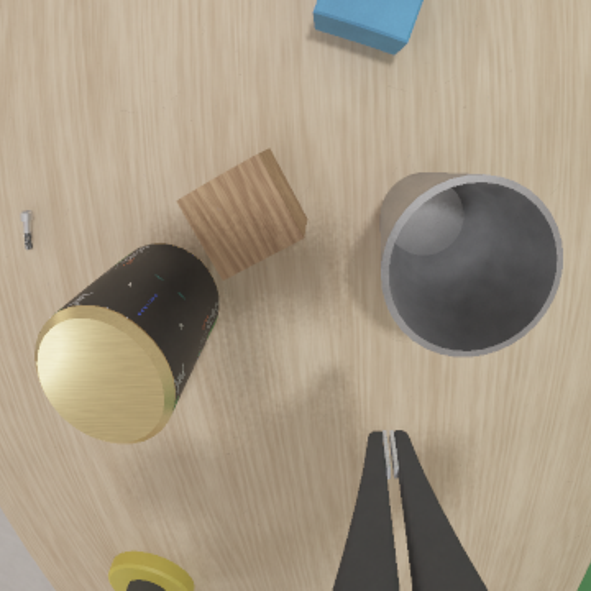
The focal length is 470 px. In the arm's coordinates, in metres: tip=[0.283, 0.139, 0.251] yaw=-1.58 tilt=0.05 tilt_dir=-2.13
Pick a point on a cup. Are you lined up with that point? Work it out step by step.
Cup: pixel (467, 261)
Going straight down, the gripper lands at: (355, 268)
Error right in the image ≈ 0.061 m
Error up in the image ≈ 0.013 m
Image right, in the arm's axes = (cos(yaw), sin(yaw)) = (cos(-1.58), sin(-1.58)) = (-0.009, -1.000)
Image up, in the arm's axes = (-sin(yaw), cos(yaw)) = (1.000, -0.009)
Move = error right × image right + error up × image up = 0.061 × (-0.009, -1.000) + 0.013 × (1.000, -0.009) = (0.012, -0.061) m
Target = tip + move = (0.283, 0.139) + (0.012, -0.061) = (0.295, 0.078) m
Distance to move = √(0.012² + (-0.061)²) = 0.062 m
Lined up (within 0.02 m)? 0.062 ≥ 0.02, so no
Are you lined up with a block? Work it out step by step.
Block: pixel (245, 214)
Going straight down, the gripper lands at: (355, 268)
Error right in the image ≈ -0.056 m
Error up in the image ≈ 0.045 m
Image right, in the arm's axes = (cos(yaw), sin(yaw)) = (cos(-1.58), sin(-1.58)) = (-0.009, -1.000)
Image up, in the arm's axes = (-sin(yaw), cos(yaw)) = (1.000, -0.009)
Move = error right × image right + error up × image up = -0.056 × (-0.009, -1.000) + 0.045 × (1.000, -0.009) = (0.046, 0.056) m
Target = tip + move = (0.283, 0.139) + (0.046, 0.056) = (0.329, 0.195) m
Distance to move = √(0.046² + 0.056²) = 0.072 m
Lined up (within 0.02 m)? 0.072 ≥ 0.02, so no
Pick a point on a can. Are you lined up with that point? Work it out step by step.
Can: pixel (128, 343)
Going straight down, the gripper lands at: (355, 268)
Error right in the image ≈ -0.102 m
Error up in the image ≈ 0.006 m (as if seen from straight overhead; perspective puts the point's pixel below the landing spot)
Image right, in the arm's axes = (cos(yaw), sin(yaw)) = (cos(-1.58), sin(-1.58)) = (-0.009, -1.000)
Image up, in the arm's axes = (-sin(yaw), cos(yaw)) = (1.000, -0.009)
Move = error right × image right + error up × image up = -0.102 × (-0.009, -1.000) + 0.006 × (1.000, -0.009) = (0.007, 0.102) m
Target = tip + move = (0.283, 0.139) + (0.007, 0.102) = (0.290, 0.241) m
Distance to move = √(0.007² + 0.102²) = 0.102 m
Lined up (within 0.02 m)? 0.102 ≥ 0.02, so no
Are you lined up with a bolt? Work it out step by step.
Bolt: pixel (27, 227)
Going straight down, the gripper lands at: (355, 268)
Error right in the image ≈ -0.218 m
Error up in the image ≈ 0.041 m
Image right, in the arm's axes = (cos(yaw), sin(yaw)) = (cos(-1.58), sin(-1.58)) = (-0.009, -1.000)
Image up, in the arm's axes = (-sin(yaw), cos(yaw)) = (1.000, -0.009)
Move = error right × image right + error up × image up = -0.218 × (-0.009, -1.000) + 0.041 × (1.000, -0.009) = (0.043, 0.218) m
Target = tip + move = (0.283, 0.139) + (0.043, 0.218) = (0.326, 0.357) m
Distance to move = √(0.043² + 0.218²) = 0.222 m
Lined up (within 0.02 m)? 0.222 ≥ 0.02, so no
